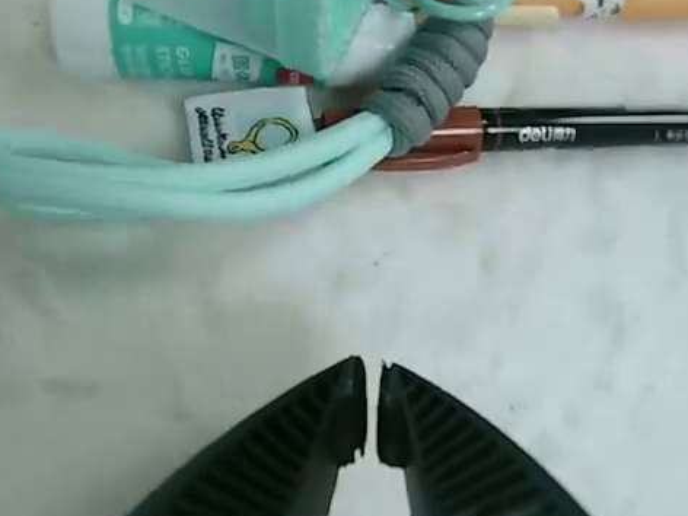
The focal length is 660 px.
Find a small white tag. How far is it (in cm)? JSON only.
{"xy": [232, 124], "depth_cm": 13.7}
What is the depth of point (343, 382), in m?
0.12
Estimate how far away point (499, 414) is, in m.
0.14
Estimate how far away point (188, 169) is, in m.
0.12
